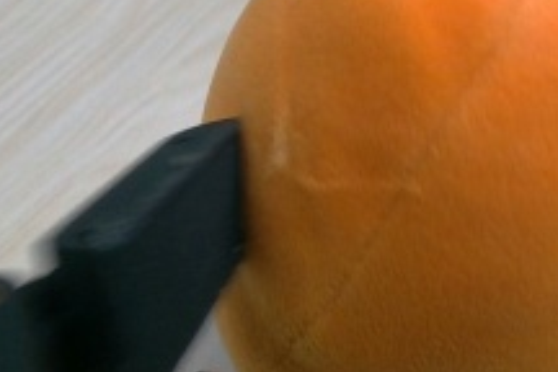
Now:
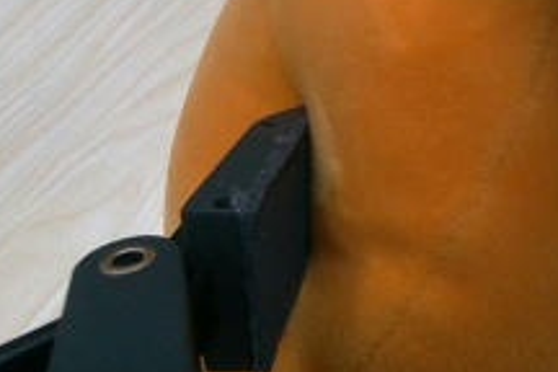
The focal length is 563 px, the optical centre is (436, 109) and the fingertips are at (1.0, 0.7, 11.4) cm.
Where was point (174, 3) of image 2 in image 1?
out of view
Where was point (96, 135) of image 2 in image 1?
[150, 88]
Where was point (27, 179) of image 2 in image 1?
[85, 125]
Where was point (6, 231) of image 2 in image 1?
[71, 173]
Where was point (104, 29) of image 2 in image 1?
out of view
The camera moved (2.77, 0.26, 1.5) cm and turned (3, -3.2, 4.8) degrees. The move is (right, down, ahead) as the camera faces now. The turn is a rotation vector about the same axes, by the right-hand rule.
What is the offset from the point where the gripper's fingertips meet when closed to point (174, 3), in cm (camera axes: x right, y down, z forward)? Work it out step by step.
Same point in image 1: out of view, so can't triangulate
Depth: about 26.8 cm
Right of the camera = (x - centre x) * depth / focal length = (174 - 436) * 26.8 / 563 = -12.5 cm
Down from the camera = (y - centre y) * depth / focal length = (3 - 109) * 26.8 / 563 = -5.0 cm
From the fingertips = (right, down, depth) - fingertips = (-12.5, -5.0, 26.8) - (1.0, 0.7, 11.4) = (-13.5, -5.7, 15.4) cm
Would closing now pinch that exact spot? no
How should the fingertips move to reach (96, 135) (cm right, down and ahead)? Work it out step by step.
Same point in image 1: (150, 88)
Lens distortion: small
Without the rotation = (150, 88) rotated by (-3, 3.2, -4.8) degrees = (189, 140)
Parallax in x = 189 - 96 = 93 px
Pixels from centre = 189 - 436 = -247 px
Depth = (focal length * move right - pixels from centre * move ahead) / parallax = (563 * 2.77 - (-247) * 1.5) / 93 = (1559.51 - (-370.5)) / 93 = 1930.01 / 93 = 20.8 cm
Right of the camera = (x - centre x) * depth / focal length = (96 - 436) * 20.8 / 563 = -12.6 cm
Down from the camera = (y - centre y) * depth / focal length = (135 - 109) * 20.8 / 563 = 1.0 cm
From the fingertips = (right, down, depth) - fingertips = (-12.6, 1.0, 20.8) - (1.0, 0.7, 11.4) = (-13.6, 0.3, 9.4) cm
Would closing now pinch that exact spot? no
